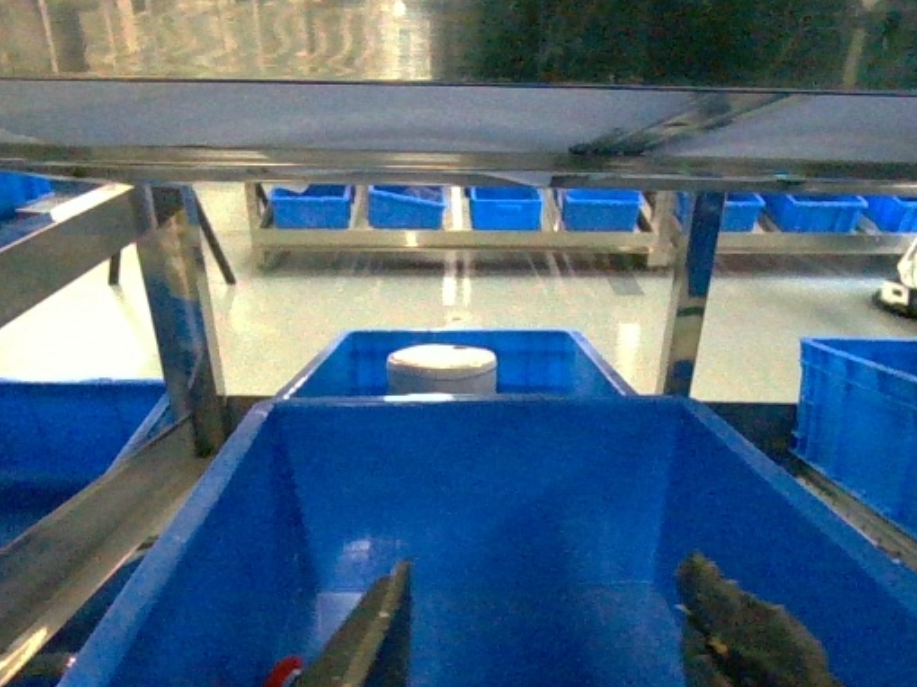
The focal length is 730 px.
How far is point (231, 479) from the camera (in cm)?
43.8
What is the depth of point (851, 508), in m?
0.885
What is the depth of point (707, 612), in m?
0.088
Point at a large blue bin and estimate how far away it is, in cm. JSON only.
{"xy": [506, 617], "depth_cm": 59.9}
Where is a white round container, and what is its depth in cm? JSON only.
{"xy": [430, 369], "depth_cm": 90.3}
